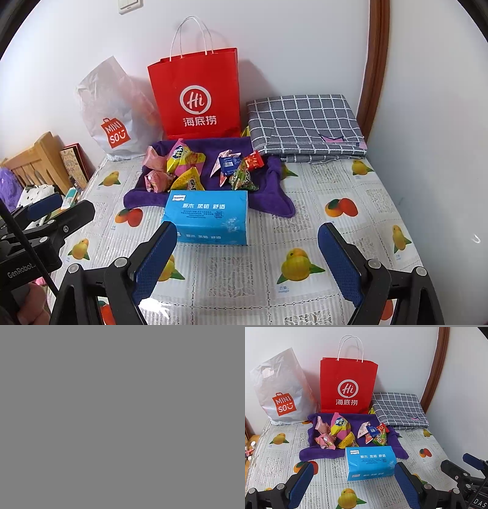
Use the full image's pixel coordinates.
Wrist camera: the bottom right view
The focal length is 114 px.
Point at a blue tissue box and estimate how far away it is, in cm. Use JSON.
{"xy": [370, 463], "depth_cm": 30.8}
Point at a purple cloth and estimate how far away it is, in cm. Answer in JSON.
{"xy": [319, 454], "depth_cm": 34.9}
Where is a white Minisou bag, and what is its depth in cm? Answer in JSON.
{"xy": [282, 391], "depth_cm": 34.0}
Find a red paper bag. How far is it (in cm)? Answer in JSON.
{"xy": [347, 385], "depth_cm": 43.0}
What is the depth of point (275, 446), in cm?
35.7
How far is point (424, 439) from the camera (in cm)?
51.0
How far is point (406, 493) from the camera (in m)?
0.08
